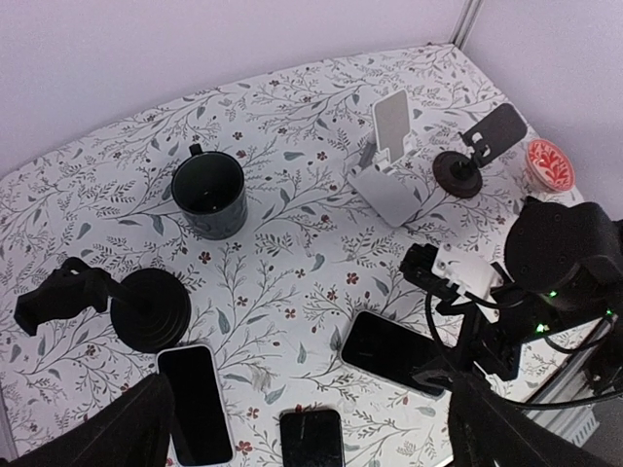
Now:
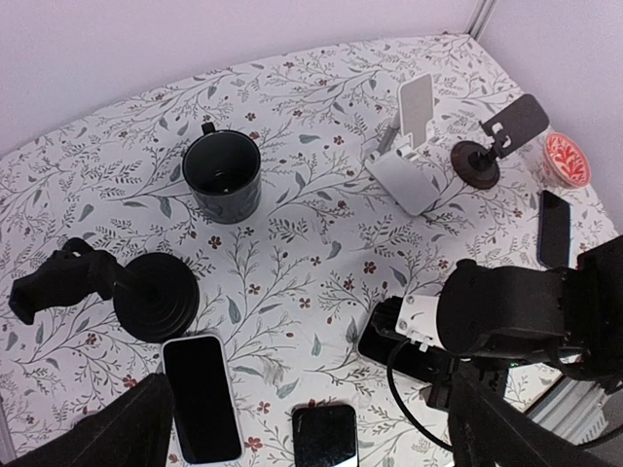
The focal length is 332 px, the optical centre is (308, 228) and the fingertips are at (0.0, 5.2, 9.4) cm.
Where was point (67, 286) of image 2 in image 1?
[66, 301]
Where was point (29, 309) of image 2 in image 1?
[33, 322]
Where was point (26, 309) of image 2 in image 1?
[30, 322]
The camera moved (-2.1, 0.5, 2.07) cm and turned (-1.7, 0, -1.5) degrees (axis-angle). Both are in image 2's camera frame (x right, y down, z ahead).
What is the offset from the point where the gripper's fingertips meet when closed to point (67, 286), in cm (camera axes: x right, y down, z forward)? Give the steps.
Match in image 1: (66, 301)
Lens distortion: too large to triangulate
Depth by eye ≈ 17.0 cm
Right of the camera ≈ -15.2 cm
Down from the camera ≈ 3.6 cm
From the fingertips = (right, down, depth) - fingertips = (-15.2, 3.6, 17.0) - (0.0, 5.2, 9.4) = (-15.2, -1.6, 7.6) cm
If I closed now, would that point be between the fingertips? no
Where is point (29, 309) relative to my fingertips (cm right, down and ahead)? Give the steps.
Match in image 1: (33, 322)
Lens distortion: too large to triangulate
Depth by eye ≈ 16.3 cm
Right of the camera ≈ -18.6 cm
Down from the camera ≈ 5.4 cm
From the fingertips = (right, down, depth) - fingertips = (-18.6, 5.4, 16.3) - (0.0, 5.2, 9.4) = (-18.6, 0.2, 6.9) cm
If I closed now, would that point be between the fingertips? no
